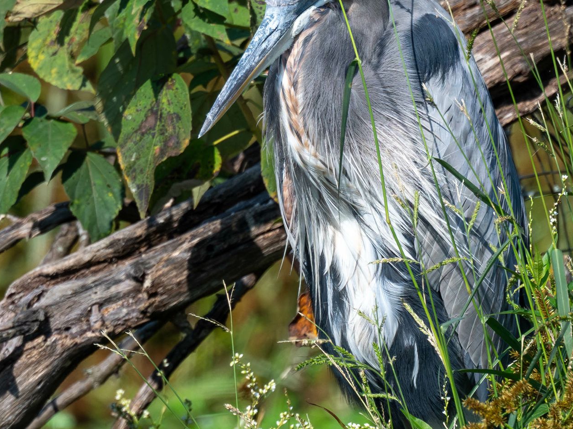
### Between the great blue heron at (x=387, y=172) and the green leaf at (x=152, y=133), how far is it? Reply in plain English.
23 cm

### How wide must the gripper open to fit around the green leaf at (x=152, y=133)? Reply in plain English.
About 7 cm across.

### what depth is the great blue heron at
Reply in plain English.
124 cm from the camera.

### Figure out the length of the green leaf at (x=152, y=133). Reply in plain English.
It measures roughly 14 cm.

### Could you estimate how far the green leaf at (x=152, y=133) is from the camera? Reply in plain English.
Approximately 124 cm.

